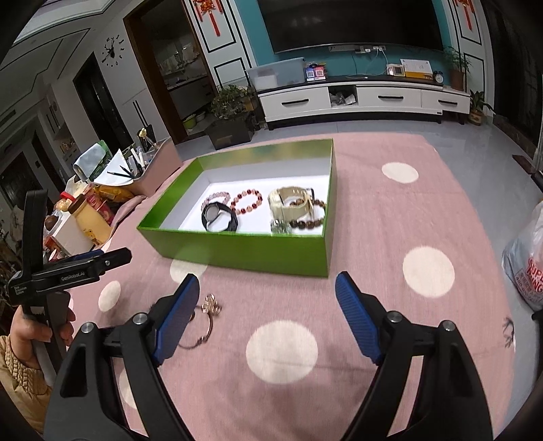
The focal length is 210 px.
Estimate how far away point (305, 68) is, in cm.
141.7
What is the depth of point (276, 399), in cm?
14.2
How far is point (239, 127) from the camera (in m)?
1.69
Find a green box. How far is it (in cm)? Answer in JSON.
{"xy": [302, 254], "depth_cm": 20.2}
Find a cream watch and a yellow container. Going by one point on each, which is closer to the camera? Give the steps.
Cream watch: pixel (285, 213), depth ≈ 28.0 cm
Yellow container: pixel (89, 219), depth ≈ 38.4 cm
Comparison: 28.0 < 38.4
Closer to the camera: cream watch
